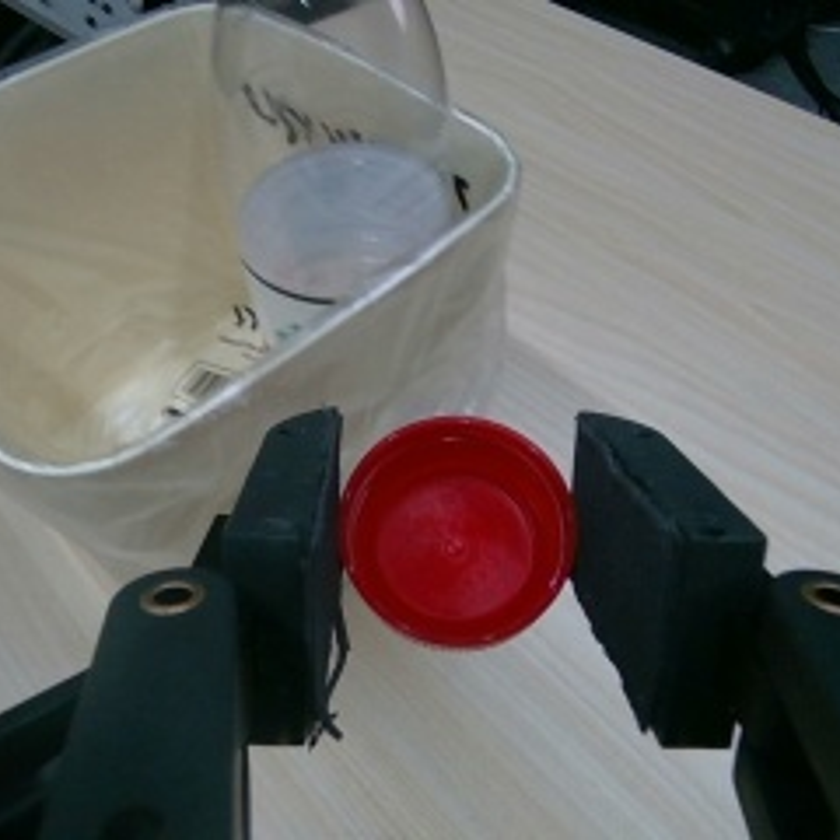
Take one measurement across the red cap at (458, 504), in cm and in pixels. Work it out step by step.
True span ≈ 2.8 cm
Edges: (458, 418), (458, 649)
Apparent span = 649 - 418 = 231 px
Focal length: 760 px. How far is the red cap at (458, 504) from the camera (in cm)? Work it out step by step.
Distance from the camera = focal length · true span / apparent span = 760 · 2.8 / 231 = 9.2 cm
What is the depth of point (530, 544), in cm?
9.5
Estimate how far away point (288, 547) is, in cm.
7.3
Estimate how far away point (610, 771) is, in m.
0.247
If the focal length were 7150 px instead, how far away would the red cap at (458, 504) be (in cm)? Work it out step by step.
Distance from the camera = focal length · true span / apparent span = 7150 · 2.8 / 231 = 86.7 cm
